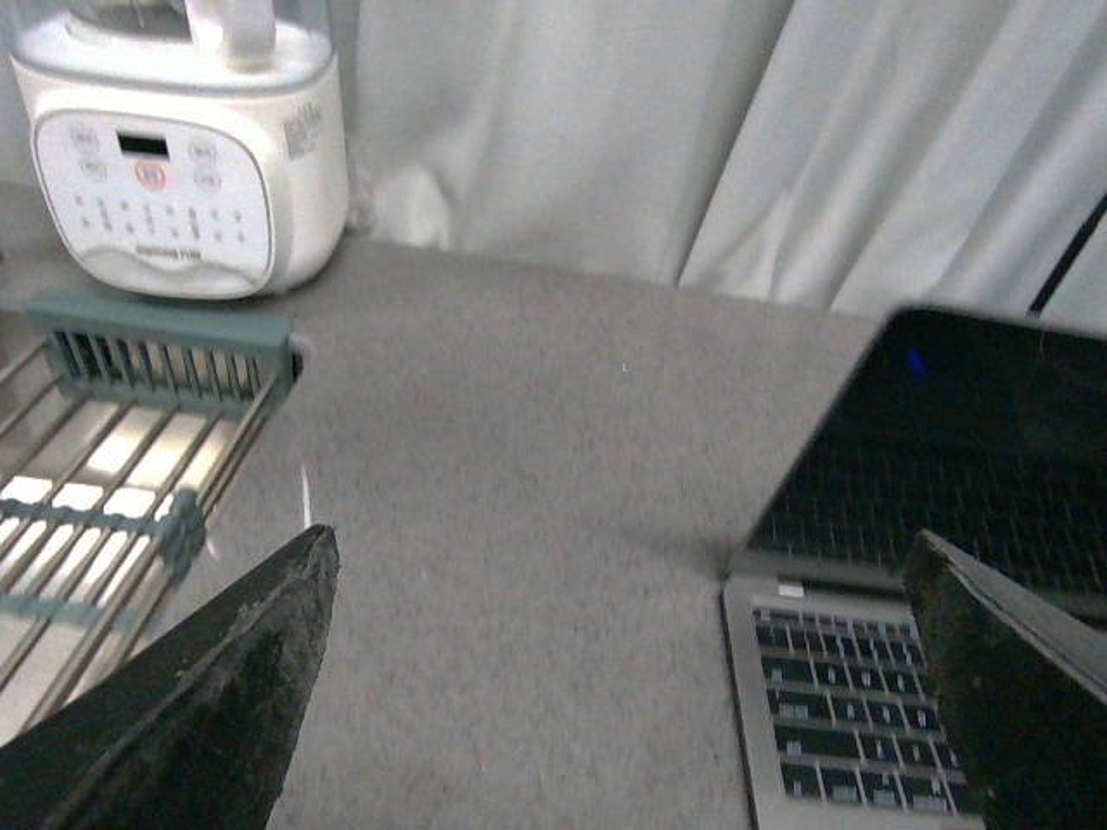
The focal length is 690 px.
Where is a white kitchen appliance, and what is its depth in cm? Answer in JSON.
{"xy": [175, 149], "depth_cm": 45.3}
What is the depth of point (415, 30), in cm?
57.4
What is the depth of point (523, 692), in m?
0.336
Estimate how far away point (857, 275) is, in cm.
66.6
